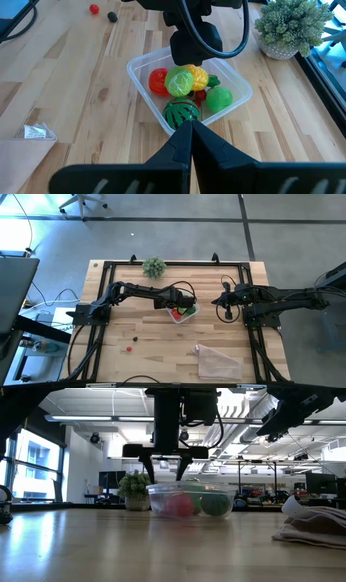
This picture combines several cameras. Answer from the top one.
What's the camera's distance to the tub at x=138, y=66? roughly 33.4 cm
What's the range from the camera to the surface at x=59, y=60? roughly 40.2 cm
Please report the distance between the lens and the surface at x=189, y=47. roughly 23.9 cm
